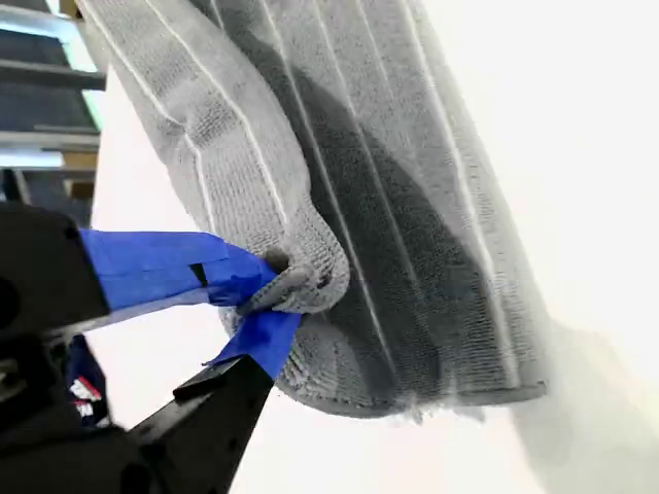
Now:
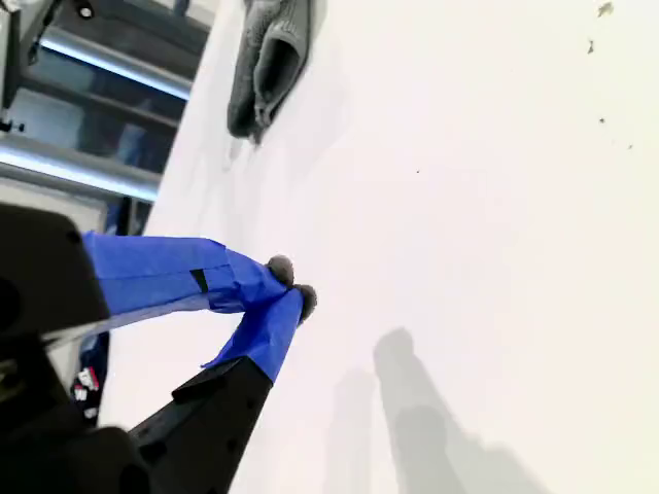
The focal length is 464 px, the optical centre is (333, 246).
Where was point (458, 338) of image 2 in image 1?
out of view
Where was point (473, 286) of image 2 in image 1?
out of view
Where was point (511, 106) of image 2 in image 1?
out of view
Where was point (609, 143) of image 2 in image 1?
out of view
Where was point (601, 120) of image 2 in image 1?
out of view
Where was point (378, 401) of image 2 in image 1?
out of view
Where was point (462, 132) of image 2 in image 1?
out of view
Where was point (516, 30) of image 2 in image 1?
out of view
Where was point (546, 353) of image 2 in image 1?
out of view
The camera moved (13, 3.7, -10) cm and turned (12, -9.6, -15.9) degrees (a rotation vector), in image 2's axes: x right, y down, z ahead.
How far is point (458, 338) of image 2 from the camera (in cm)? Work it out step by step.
In image 1: out of view, so can't triangulate
Estimated depth ~ 11.6 cm
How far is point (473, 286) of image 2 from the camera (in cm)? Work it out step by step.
In image 1: out of view, so can't triangulate
Estimated depth ~ 11.6 cm
